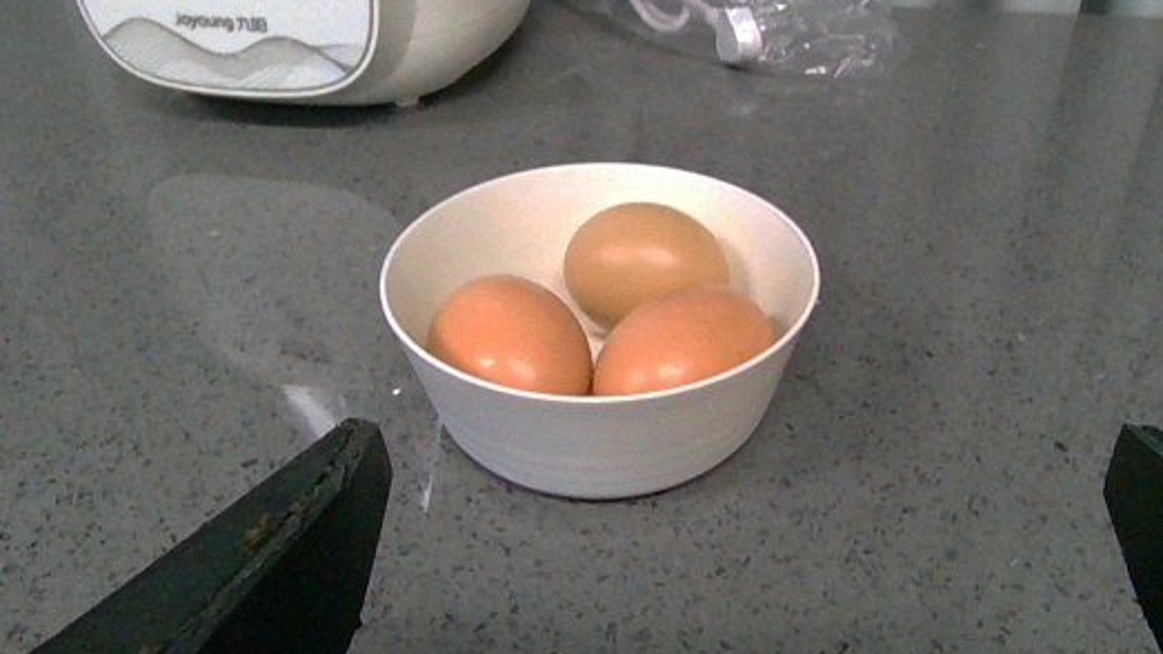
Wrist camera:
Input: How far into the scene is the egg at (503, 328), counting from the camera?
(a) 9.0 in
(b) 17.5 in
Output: (a)
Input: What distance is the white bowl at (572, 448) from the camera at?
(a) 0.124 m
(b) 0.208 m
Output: (b)
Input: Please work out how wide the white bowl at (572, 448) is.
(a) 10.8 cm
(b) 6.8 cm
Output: (a)
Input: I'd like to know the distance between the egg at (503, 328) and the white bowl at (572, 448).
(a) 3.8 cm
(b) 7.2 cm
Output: (a)
